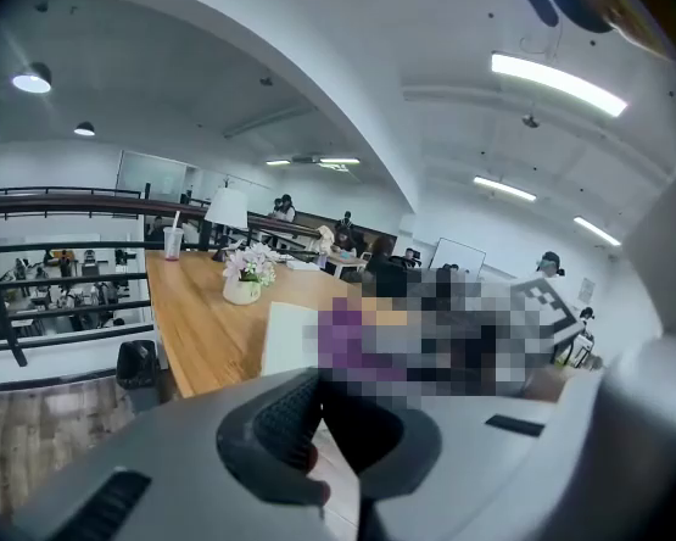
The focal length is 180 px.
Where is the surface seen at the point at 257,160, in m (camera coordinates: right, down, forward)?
(-2.752, -3.929, 5.549)

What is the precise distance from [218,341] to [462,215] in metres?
5.179

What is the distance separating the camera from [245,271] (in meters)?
0.488

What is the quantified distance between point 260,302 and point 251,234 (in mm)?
2702

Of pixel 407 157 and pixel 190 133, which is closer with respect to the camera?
pixel 407 157

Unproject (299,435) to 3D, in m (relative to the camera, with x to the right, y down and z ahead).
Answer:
(-0.018, 0.086, 0.074)

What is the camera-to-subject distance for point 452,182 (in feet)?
13.487

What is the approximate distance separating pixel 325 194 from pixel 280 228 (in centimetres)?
487.5

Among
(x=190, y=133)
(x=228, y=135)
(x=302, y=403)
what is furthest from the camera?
(x=228, y=135)

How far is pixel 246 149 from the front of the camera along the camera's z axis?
5.092 meters

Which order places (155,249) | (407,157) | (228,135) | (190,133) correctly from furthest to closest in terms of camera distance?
(228,135) → (190,133) → (407,157) → (155,249)

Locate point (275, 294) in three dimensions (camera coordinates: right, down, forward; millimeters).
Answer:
(-243, 94, 691)

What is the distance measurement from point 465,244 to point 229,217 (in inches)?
190.50

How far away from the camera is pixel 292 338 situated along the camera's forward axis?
37.1 cm

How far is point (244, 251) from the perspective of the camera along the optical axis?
1.685ft

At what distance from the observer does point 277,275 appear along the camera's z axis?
90.1 centimetres

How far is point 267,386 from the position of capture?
0.247 feet

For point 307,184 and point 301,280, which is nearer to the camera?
point 301,280

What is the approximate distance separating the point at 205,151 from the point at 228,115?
138.9 centimetres

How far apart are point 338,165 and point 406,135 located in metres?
2.636

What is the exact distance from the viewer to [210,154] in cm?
425.6

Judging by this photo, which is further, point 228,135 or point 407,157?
point 228,135

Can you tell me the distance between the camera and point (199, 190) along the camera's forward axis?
451.1 centimetres
